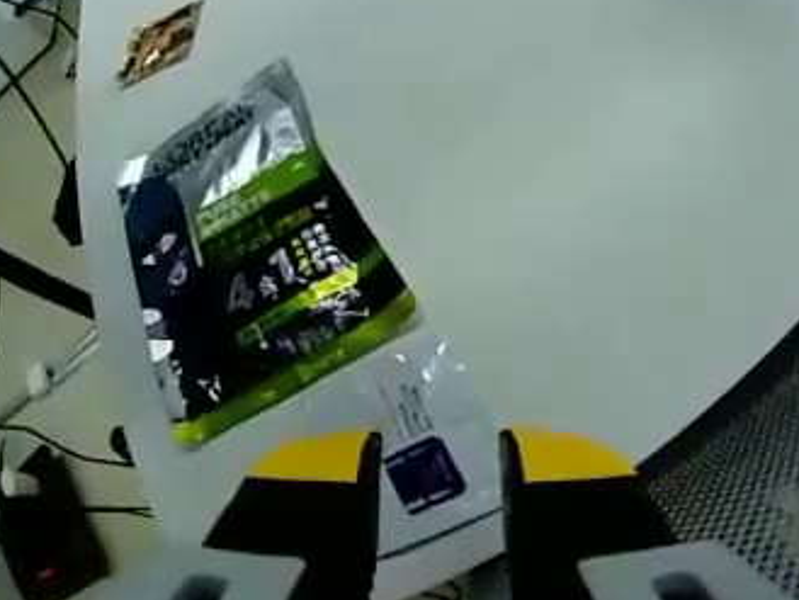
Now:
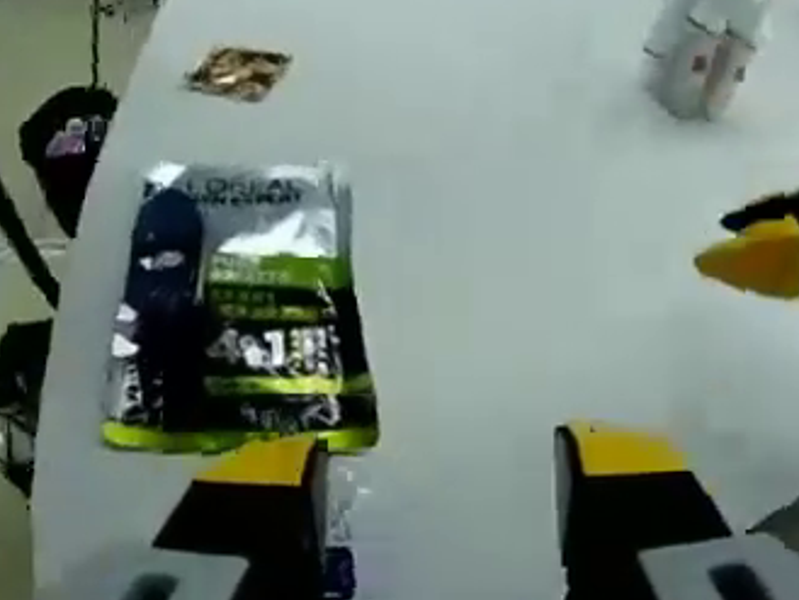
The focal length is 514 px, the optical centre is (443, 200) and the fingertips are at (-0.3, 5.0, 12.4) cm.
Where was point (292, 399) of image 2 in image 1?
[318, 310]
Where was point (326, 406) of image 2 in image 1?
[351, 300]
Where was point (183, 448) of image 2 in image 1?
[246, 412]
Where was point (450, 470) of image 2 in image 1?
[508, 292]
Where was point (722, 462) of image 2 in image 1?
out of view
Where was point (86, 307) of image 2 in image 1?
[120, 333]
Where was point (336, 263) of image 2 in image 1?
[307, 154]
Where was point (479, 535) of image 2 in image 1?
[575, 348]
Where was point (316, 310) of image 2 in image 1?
[306, 209]
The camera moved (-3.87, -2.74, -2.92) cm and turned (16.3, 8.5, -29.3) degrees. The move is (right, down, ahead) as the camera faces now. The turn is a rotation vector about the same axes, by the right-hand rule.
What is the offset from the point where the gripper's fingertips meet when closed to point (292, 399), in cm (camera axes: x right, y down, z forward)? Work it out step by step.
Same point in image 1: (318, 310)
Lens distortion: large, but it mostly cancels out here
Corrected for the turn = (318, 310) rotated by (-16.3, -8.5, 29.3) degrees = (136, 370)
Disparity in x = 136 − 292 = -156 px
Pixels from centre = 136 − 443 = -307 px
Depth = (focal length × move right − pixels from centre × move ahead) ÷ disparity = (514 × (-3.87) − (-307) × (-2.92)) ÷ (-156) = (-1989.18 − 896.44) ÷ (-156) = -2885.62 ÷ (-156) = 18.5 cm
Right of the camera ≈ -5.9 cm
Down from the camera ≈ 7.8 cm
Offset = (right, down, depth) − fingertips = (-5.9, 7.8, 18.5) − (-0.3, 5.0, 12.4) = (-5.6, 2.8, 6.1) cm
Would the fingertips close on that exact spot? no
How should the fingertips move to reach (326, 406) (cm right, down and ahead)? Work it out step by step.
Same point in image 1: (351, 300)
Lens distortion: large, but it mostly cancels out here
Corrected for the turn = (351, 300) rotated by (-16.3, -8.5, 29.3) degrees = (177, 377)
Disparity in x = 177 − 326 = -149 px
Pixels from centre = 177 − 443 = -266 px
Depth = (focal length × move right − pixels from centre × move ahead) ÷ disparity = (514 × (-3.87) − (-266) × (-2.92)) ÷ (-149) = (-1989.18 − 776.72) ÷ (-149) = -2765.9 ÷ (-149) = 18.6 cm
Right of the camera ≈ -4.6 cm
Down from the camera ≈ 8.1 cm
Offset = (right, down, depth) − fingertips = (-4.6, 8.1, 18.6) − (-0.3, 5.0, 12.4) = (-4.3, 3.1, 6.2) cm
Would the fingertips close on that exact spot? no
